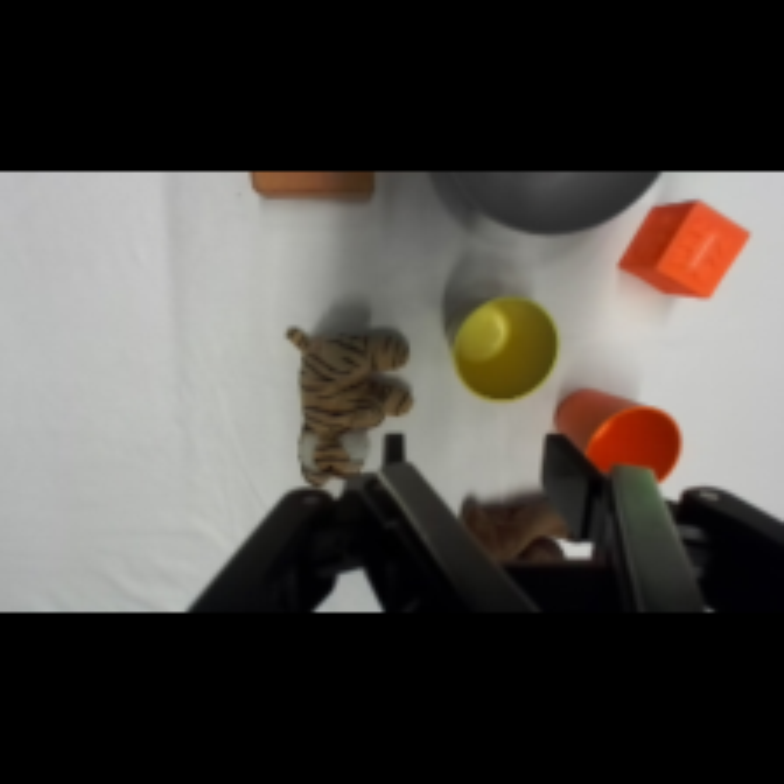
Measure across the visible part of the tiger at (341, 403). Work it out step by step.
Real size ≈ 9.7 cm
Endpoints: (303, 408), (411, 396)
Apparent size = √((411 − 303)² + (408 − 396)²) = 109 px
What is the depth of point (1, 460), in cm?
39.8
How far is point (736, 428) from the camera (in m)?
0.45
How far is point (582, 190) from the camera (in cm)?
34.6
